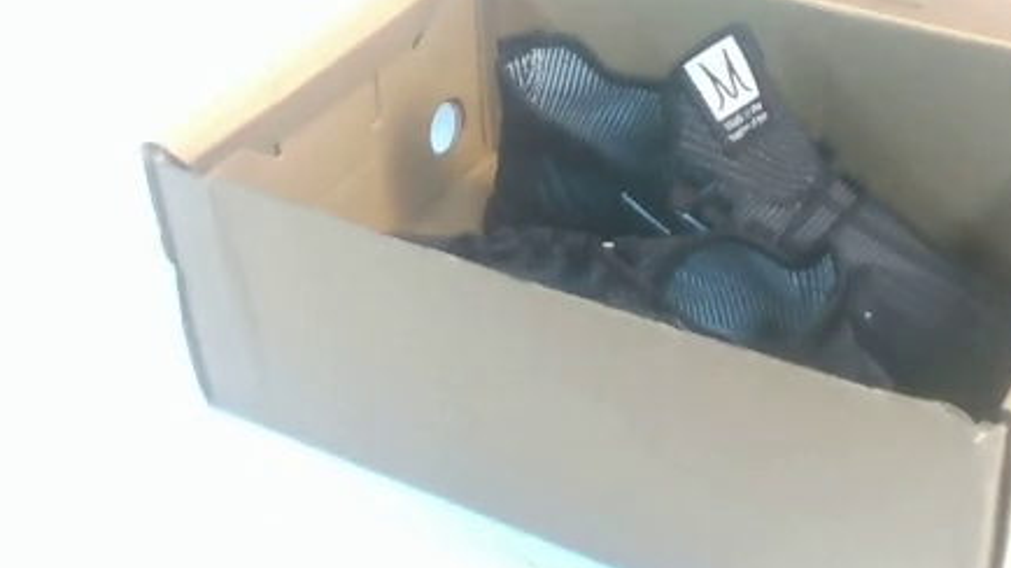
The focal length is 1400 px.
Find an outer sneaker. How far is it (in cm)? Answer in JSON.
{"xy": [697, 150], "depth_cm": 56.2}
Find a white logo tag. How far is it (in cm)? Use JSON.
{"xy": [723, 77], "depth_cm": 56.8}
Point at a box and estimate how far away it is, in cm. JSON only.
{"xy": [758, 485], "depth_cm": 44.0}
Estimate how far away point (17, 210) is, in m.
0.68
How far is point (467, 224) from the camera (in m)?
0.66
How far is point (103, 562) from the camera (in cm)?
50.0
